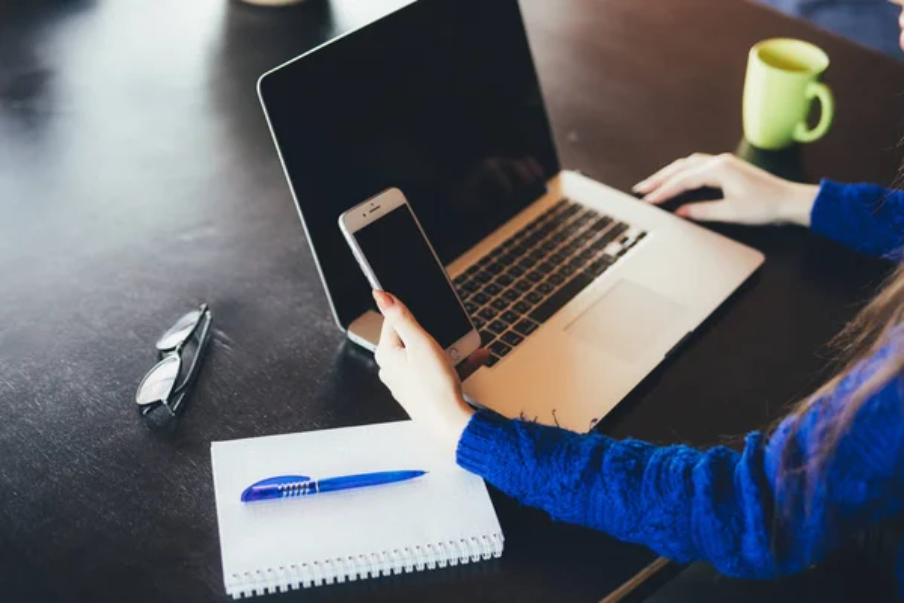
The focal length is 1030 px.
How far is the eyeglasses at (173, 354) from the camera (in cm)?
99.1
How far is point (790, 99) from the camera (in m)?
1.35
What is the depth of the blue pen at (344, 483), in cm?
87.6
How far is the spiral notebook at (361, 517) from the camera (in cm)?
86.0
